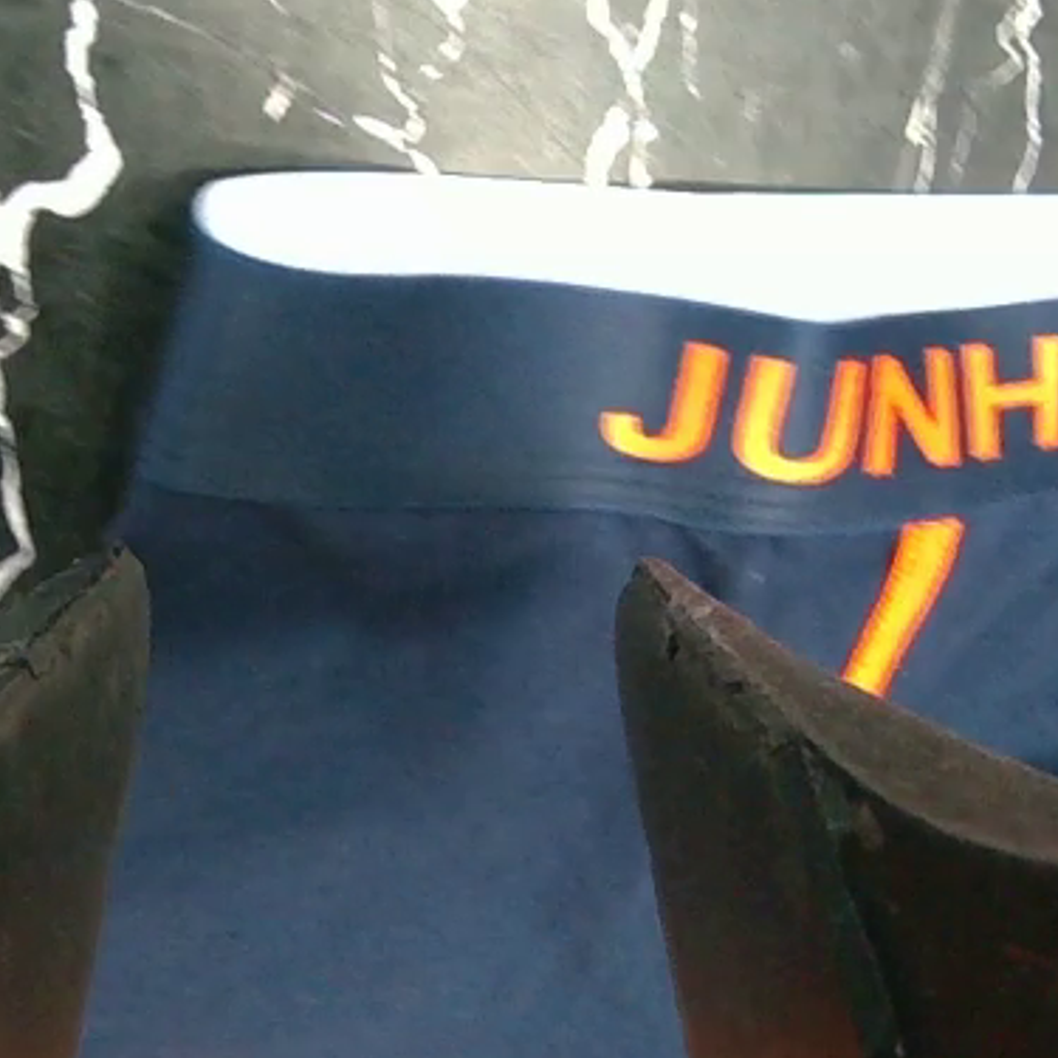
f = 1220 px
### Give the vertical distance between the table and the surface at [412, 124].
~0.000m

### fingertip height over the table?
~0.018m

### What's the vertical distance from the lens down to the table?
~0.142m

